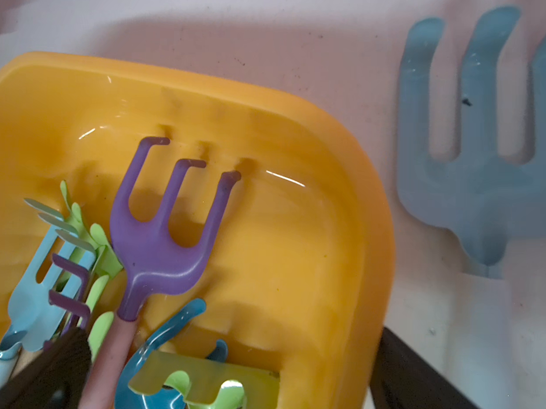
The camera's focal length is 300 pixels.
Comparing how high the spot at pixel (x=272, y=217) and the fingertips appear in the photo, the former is higher.
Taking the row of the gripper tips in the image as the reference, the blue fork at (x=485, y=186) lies above it.
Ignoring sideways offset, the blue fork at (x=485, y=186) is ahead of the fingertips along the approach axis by 5.4 centimeters.
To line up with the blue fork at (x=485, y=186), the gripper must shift right.
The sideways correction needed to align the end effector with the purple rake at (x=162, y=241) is 4.0 centimeters left.
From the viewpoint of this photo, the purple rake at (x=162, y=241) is 16.6 centimeters away.
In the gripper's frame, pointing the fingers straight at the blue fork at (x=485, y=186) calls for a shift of 11.2 centimeters right and 2.5 centimeters up.
